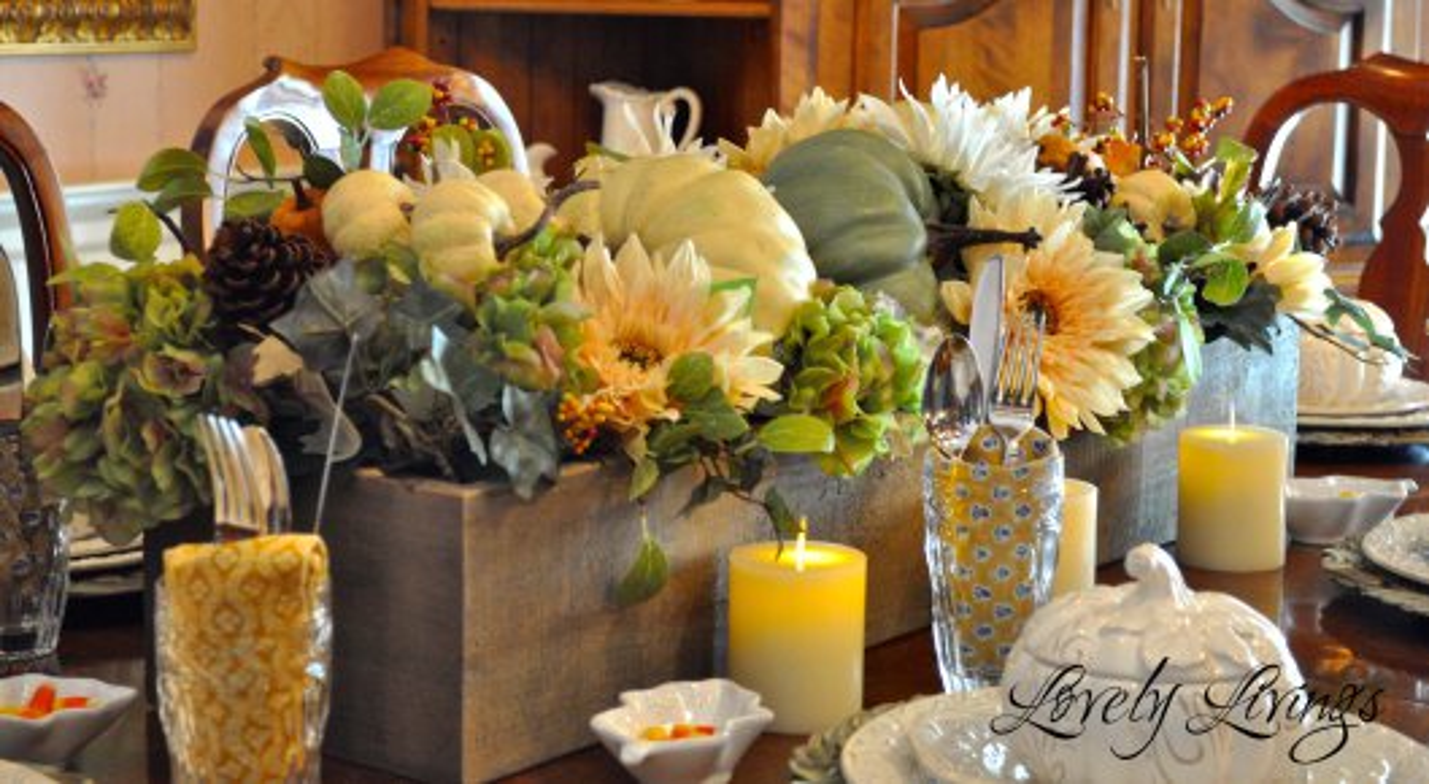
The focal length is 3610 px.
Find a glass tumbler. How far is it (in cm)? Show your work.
Position in the image: (990, 555)
Endpoints: (963, 690), (1030, 433)
Size in the image = √((1030 - 963)² + (690 - 433)²) = 266 px
True size ≈ 15.2 cm
Depth = focal length × true size / size in the image = 3610 × 15.2 / 266 = 206.3 cm
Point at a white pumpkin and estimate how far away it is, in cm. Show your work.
Position in the image: (711, 225)
Endpoints: (611, 171), (811, 282)
Size in the image = √((811 - 611)² + (282 - 171)²) = 229 px
True size ≈ 13.5 cm
Depth = focal length × true size / size in the image = 3610 × 13.5 / 229 = 212.8 cm
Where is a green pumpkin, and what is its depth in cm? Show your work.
Position in the image: (860, 212)
Endpoints: (803, 141), (936, 309)
Size in the image = √((936 - 803)² + (309 - 141)²) = 214 px
True size ≈ 13.5 cm
Depth = focal length × true size / size in the image = 3610 × 13.5 / 214 = 227.7 cm
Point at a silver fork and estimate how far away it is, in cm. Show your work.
Position in the image: (1017, 379)
Endpoints: (1003, 460), (1027, 312)
Size in the image = √((1027 - 1003)² + (460 - 312)²) = 150 px
True size ≈ 8.9 cm
Depth = focal length × true size / size in the image = 3610 × 8.9 / 150 = 214.2 cm
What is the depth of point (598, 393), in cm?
198.7
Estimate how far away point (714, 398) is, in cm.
200.5
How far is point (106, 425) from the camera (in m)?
1.979
